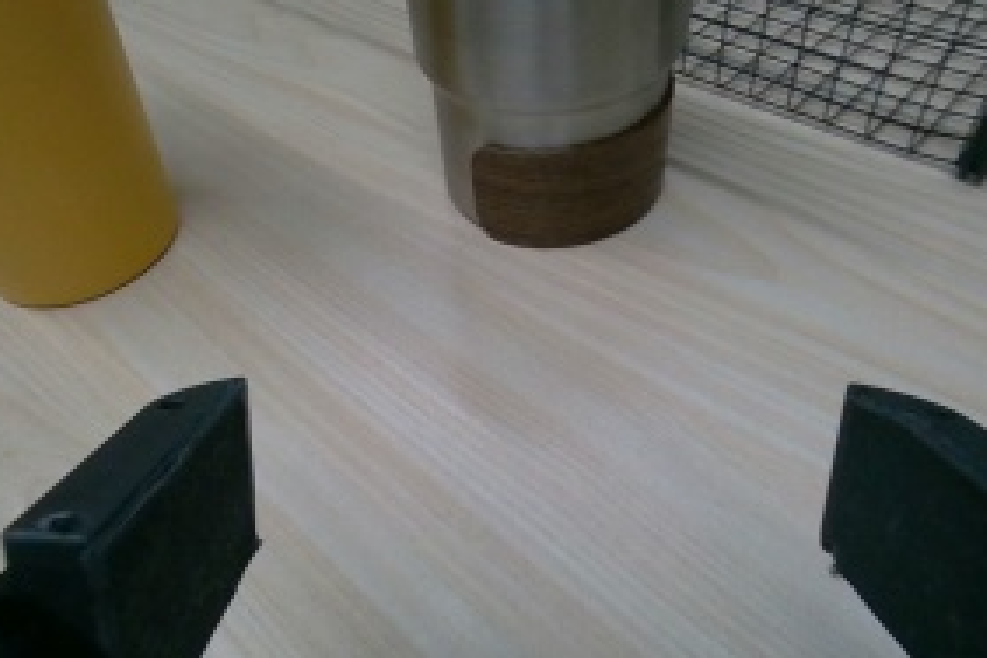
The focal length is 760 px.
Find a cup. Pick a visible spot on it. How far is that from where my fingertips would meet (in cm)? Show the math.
Where the fingertips would meet: pixel (524, 408), depth ≈ 11.2 cm
Cup: pixel (551, 22), depth ≈ 16.6 cm
Forward = object depth − fingertip depth = 16.6 − 11.2 = 5.4 cm
Right of the fingertips ≈ 1.0 cm
Down from the fingertips ≈ -8.1 cm
Straight-line distance = √(forward² + right² + down²) = √(5.4² + 1.0² + (-8.1)²) = 9.8 cm
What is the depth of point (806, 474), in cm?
15.9
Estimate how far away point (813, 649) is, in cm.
13.6
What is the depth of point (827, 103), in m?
0.25
